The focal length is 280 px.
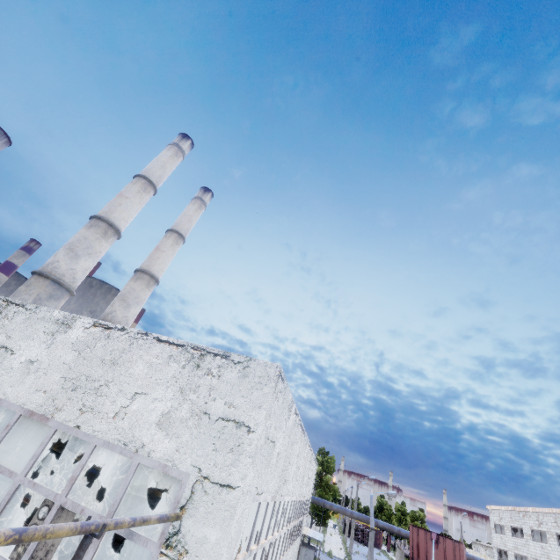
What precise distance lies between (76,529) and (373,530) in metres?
29.6

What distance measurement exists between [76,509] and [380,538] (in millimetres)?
81916

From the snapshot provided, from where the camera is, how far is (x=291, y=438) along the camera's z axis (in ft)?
34.6

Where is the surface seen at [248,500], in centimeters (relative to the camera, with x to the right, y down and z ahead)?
(-70, 492, 625)

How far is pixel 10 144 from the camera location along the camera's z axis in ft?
181

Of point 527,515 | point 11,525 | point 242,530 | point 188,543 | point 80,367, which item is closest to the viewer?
point 188,543

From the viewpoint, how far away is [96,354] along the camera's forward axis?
8.24 metres

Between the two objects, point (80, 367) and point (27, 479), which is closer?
point (27, 479)

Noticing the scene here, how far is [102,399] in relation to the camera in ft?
24.2

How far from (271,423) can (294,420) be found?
375 cm

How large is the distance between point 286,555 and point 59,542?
13476 millimetres

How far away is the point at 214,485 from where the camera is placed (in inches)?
231

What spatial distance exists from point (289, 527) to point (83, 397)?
1304 centimetres

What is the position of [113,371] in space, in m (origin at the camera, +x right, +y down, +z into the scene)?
(-4.63, 2.56, 7.83)

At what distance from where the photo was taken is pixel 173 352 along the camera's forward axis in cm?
793

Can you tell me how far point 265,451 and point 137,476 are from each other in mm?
16088

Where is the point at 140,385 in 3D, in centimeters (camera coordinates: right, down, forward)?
(-371, 281, 746)

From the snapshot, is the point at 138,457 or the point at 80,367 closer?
the point at 138,457

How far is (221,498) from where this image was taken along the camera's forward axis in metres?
5.73

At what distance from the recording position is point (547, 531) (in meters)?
29.1

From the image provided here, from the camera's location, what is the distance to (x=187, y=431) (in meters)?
6.60

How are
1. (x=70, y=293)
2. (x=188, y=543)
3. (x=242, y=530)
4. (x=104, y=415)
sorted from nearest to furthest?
(x=188, y=543), (x=242, y=530), (x=104, y=415), (x=70, y=293)

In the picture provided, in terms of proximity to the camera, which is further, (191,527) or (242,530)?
(242,530)
